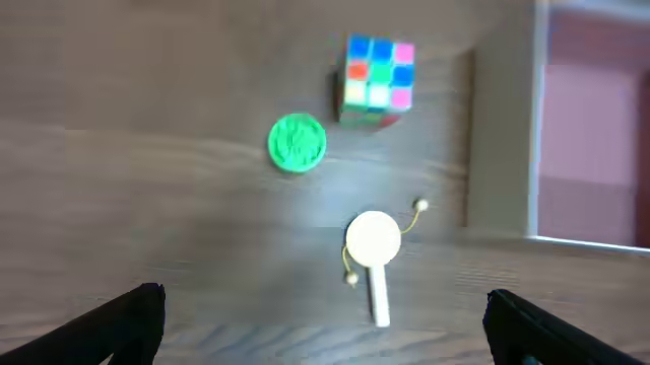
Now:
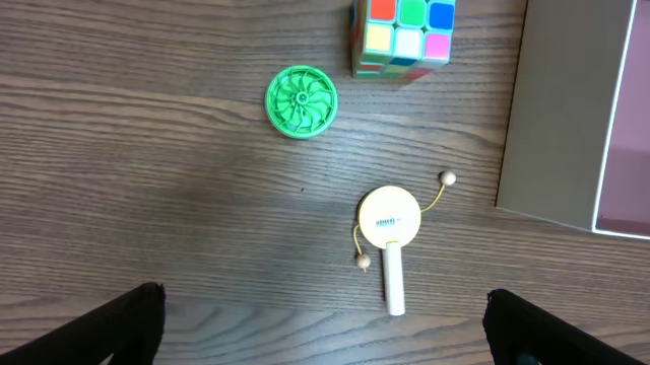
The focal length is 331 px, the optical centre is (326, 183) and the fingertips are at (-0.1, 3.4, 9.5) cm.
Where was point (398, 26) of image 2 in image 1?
[371, 83]
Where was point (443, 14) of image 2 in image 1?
[404, 74]
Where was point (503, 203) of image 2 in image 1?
[470, 225]
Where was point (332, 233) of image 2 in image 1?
[324, 254]
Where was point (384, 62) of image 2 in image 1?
[361, 111]
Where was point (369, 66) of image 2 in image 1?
[350, 114]
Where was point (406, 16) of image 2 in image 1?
[376, 76]
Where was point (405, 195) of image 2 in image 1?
[386, 218]
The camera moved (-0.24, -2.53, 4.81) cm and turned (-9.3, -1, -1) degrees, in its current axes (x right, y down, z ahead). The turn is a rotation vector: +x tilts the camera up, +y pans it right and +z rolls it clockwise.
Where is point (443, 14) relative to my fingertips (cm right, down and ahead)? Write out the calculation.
In image 1: (404, 74)
Lens distortion: small
Corrected for the turn = (404, 74) rotated by (9.3, 1, 1) degrees = (418, 11)
Shift in x = 418 - 443 = -25 px
Pixels from centre = 418 - 326 = 92 px
Depth = (focal length × move right - pixels from centre × move ahead) / shift = (331 × (-0.24) - 92 × 4.81) / (-25) = (-79.44 - 442.52) / (-25) = -521.96 / (-25) = 20.9 cm
Right of the camera = (x - centre x) × depth / focal length = (443 - 326) × 20.9 / 331 = 7.4 cm
Down from the camera = (y - centre y) × depth / focal length = (14 - 183) × 20.9 / 331 = -10.7 cm
From the fingertips = (right, down, depth) - fingertips = (7.4, -10.7, 20.9) - (-0.1, 3.4, 9.5) = (7.5, -14.1, 11.4) cm
Is that point where the fingertips would close? no
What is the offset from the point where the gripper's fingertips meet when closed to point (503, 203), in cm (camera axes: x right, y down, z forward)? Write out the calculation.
In image 1: (470, 225)
Lens distortion: small
Corrected for the turn = (470, 225) rotated by (9.3, 1, 1) degrees = (475, 174)
Shift in y = 174 - 203 = -29 px
Pixels from centre = 174 - 183 = -9 px
Depth = (focal length × move down - pixels from centre × move ahead) / shift = (331 × (-2.53) - (-9) × 4.81) / (-29) = (-837.43 - (-43.29)) / (-29) = -794.14 / (-29) = 27.4 cm
Right of the camera = (x - centre x) × depth / focal length = (503 - 326) × 27.4 / 331 = 14.7 cm
Down from the camera = (y - centre y) × depth / focal length = (203 - 183) × 27.4 / 331 = 1.7 cm
From the fingertips = (right, down, depth) - fingertips = (14.7, 1.7, 27.4) - (-0.1, 3.4, 9.5) = (14.8, -1.7, 17.9) cm
Is that point where the fingertips would close? no
